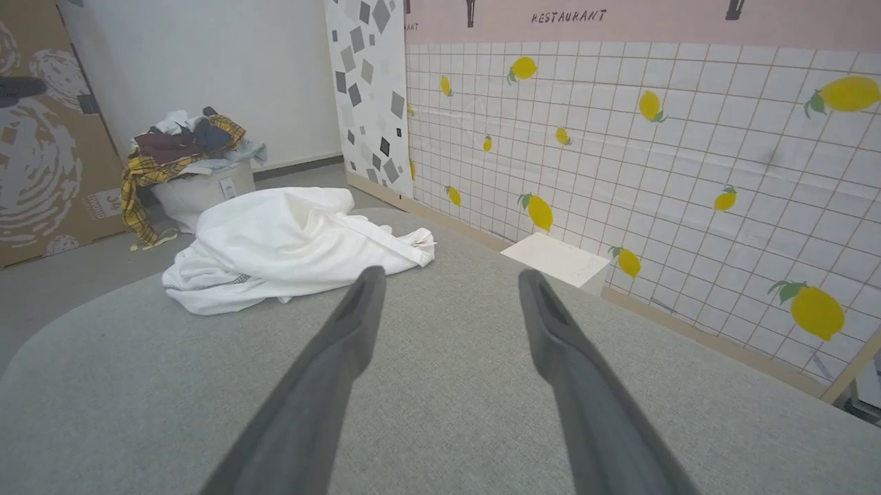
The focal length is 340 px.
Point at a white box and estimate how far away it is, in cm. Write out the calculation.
Pixel: (539, 251)
Edge pixels: (516, 243), (605, 279)
Span in the image = √((605 − 516)² + (279 − 243)²) = 96 px
True span ≈ 23.5 cm
Distance from the camera = focal length × true span / span in the image = 340 × 23.5 / 96 = 83.2 cm
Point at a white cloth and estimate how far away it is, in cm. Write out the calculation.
Pixel: (279, 246)
Edge pixels: (279, 188), (306, 294)
Span in the image = √((306 − 279)² + (294 − 188)²) = 109 px
True span ≈ 11.3 cm
Distance from the camera = focal length × true span / span in the image = 340 × 11.3 / 109 = 35.2 cm
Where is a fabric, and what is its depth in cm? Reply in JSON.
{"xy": [139, 382], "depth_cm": 27.1}
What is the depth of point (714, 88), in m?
0.59
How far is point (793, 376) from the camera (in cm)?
62.8
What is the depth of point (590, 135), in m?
0.77
